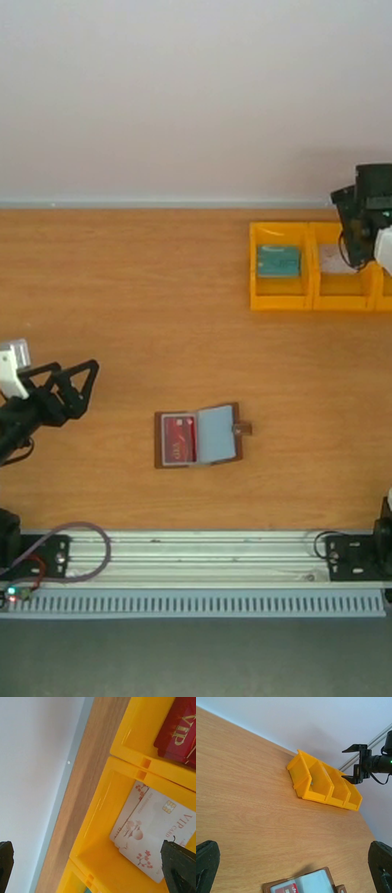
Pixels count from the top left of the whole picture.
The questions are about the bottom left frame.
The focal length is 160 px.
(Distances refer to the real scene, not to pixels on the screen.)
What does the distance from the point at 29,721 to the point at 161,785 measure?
202 millimetres

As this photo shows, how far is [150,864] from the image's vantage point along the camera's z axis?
0.18m

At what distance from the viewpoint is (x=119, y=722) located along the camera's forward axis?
0.22 metres

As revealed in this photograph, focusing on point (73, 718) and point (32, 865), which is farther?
point (32, 865)

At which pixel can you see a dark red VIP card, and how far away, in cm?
(189, 731), 15.2 cm

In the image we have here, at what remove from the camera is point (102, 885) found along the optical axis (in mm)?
152

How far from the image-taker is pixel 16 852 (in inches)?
12.61

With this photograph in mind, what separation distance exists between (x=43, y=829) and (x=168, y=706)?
1.019 feet

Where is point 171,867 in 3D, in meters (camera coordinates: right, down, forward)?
(0.038, 0.038, 0.086)

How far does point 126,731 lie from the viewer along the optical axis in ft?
0.44

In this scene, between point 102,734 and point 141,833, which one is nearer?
point 141,833

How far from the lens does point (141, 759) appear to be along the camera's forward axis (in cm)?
12.8

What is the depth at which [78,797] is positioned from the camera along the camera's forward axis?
282mm

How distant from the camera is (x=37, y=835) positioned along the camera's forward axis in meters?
0.34

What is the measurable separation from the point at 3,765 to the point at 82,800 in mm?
134

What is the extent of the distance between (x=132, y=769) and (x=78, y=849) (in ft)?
0.32

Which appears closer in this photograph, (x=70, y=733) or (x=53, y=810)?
(x=70, y=733)

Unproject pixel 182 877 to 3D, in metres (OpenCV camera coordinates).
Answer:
(0.040, 0.039, 0.078)

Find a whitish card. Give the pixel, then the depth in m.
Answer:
(156, 838), 0.172 m
